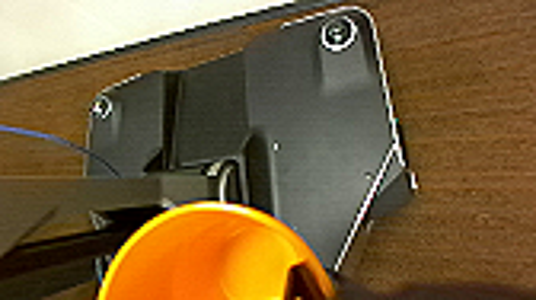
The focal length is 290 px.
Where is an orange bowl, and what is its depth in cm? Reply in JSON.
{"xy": [215, 256], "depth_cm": 17.0}
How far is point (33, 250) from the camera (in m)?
0.225
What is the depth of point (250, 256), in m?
0.167
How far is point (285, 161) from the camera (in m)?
0.455
